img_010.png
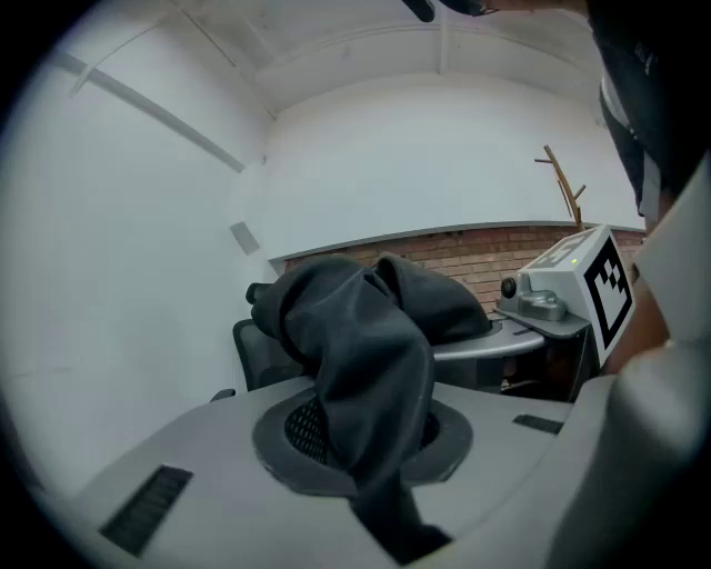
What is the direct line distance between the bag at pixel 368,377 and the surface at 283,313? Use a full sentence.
In the real scene, the bag at pixel 368,377 and the surface at 283,313 are separated by 6.0 cm, point to point.

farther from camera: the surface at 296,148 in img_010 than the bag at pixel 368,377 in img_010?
Yes

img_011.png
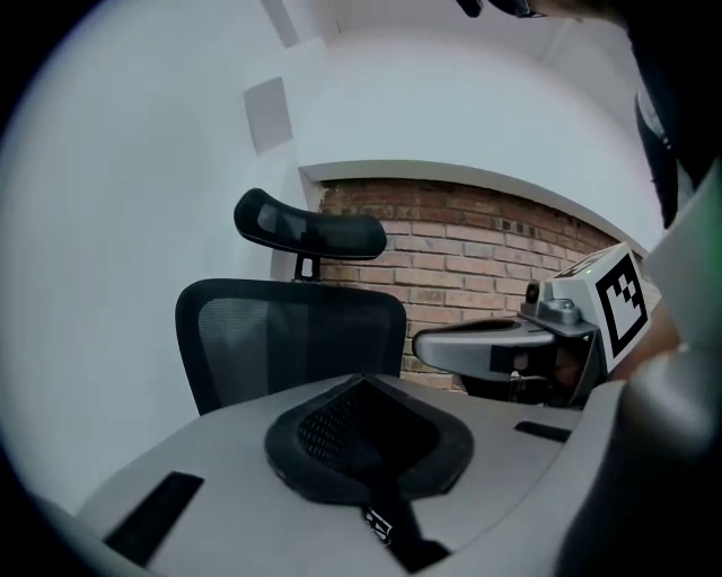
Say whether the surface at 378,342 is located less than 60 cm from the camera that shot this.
Yes

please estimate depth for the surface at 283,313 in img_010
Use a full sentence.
The surface at 283,313 in img_010 sits 9.6 cm from the camera.

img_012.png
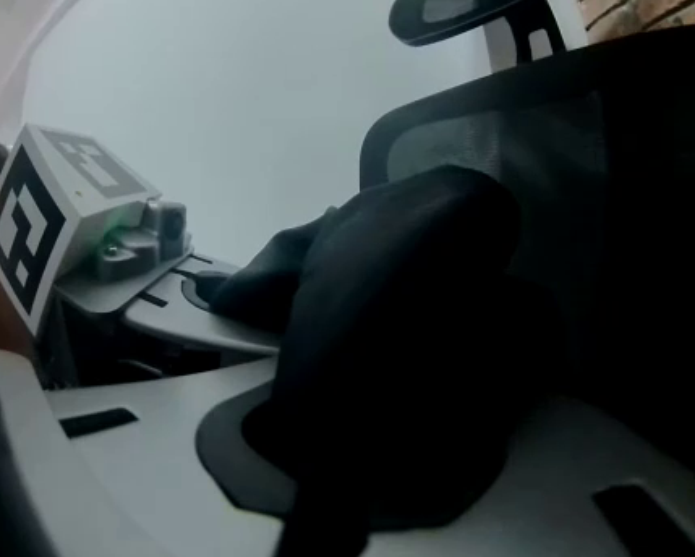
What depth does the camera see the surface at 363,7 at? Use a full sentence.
The surface at 363,7 lies at roughly 34.2 cm from the camera.

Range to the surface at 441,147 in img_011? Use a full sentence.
The z-distance from the camera to the surface at 441,147 in img_011 is 40.1 cm.

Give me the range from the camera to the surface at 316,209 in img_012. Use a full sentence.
The surface at 316,209 in img_012 lies at roughly 49.3 cm from the camera.

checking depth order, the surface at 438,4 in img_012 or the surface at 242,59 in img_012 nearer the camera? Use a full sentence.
Between the surface at 438,4 in img_012 and the surface at 242,59 in img_012, the one closer to the camera is the surface at 438,4 in img_012.

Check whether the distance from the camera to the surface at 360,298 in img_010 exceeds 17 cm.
No

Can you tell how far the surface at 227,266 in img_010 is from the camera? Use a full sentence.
The depth of the surface at 227,266 in img_010 is 91.6 cm.

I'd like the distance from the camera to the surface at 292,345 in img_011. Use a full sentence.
The surface at 292,345 in img_011 sits 39.0 cm from the camera.

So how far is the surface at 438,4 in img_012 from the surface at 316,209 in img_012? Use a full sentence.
The segment joining the surface at 438,4 in img_012 and the surface at 316,209 in img_012 has a length of 42.5 cm.

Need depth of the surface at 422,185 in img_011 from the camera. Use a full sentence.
The estimated depth of the surface at 422,185 in img_011 from the camera is 56.4 cm.

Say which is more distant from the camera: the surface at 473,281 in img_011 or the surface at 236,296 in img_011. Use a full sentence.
Of the surface at 473,281 in img_011 and the surface at 236,296 in img_011, the camera is farther from the surface at 473,281 in img_011.

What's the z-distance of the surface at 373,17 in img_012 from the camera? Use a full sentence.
The distance from the camera to the surface at 373,17 in img_012 is 34.8 cm.

